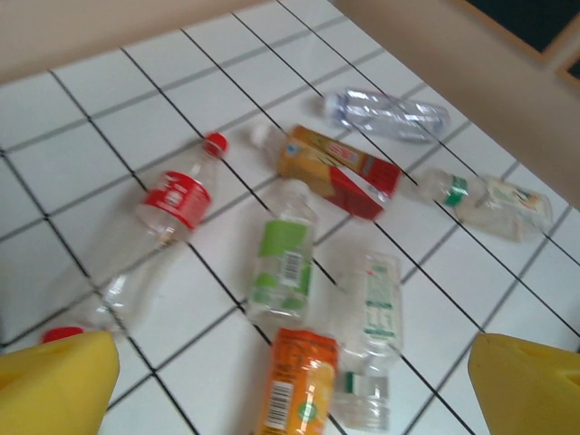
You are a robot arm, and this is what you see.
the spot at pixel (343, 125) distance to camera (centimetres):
52.4
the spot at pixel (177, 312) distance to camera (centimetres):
35.6
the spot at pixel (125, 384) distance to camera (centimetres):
31.7
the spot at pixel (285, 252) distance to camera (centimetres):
34.7
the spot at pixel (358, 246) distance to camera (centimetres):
43.5
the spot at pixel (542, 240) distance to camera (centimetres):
49.9
